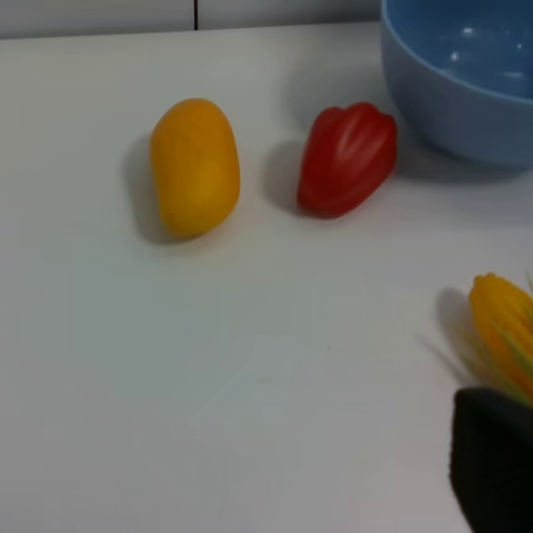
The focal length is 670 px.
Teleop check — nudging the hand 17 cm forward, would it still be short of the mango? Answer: Yep
